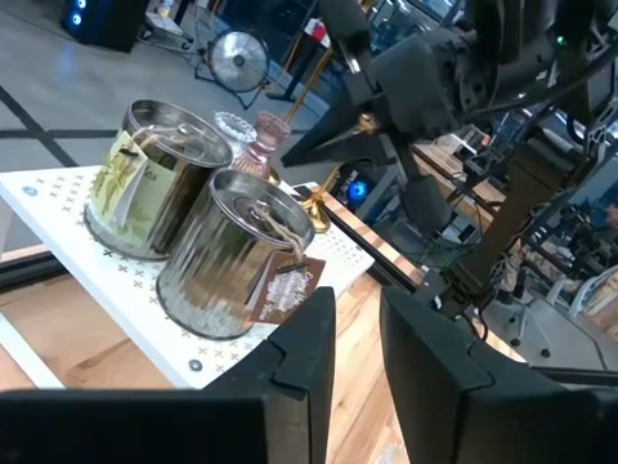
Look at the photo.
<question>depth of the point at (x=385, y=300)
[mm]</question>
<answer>97 mm</answer>
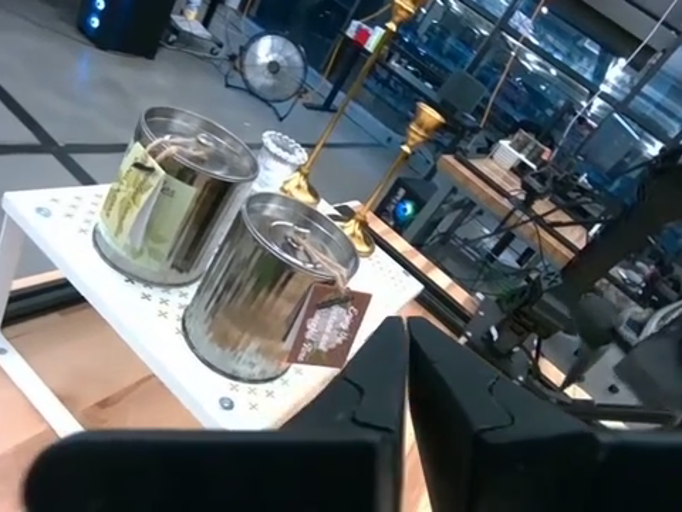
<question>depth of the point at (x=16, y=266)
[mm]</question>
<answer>337 mm</answer>
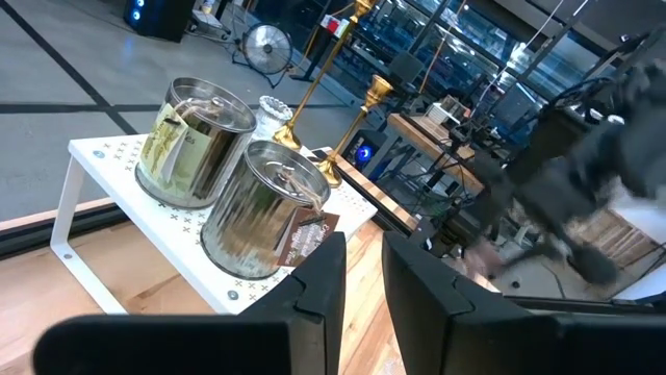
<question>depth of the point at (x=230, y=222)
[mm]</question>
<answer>264 mm</answer>
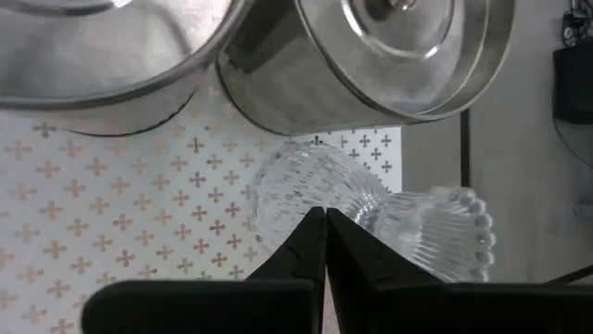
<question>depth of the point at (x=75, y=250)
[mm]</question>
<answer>124 mm</answer>
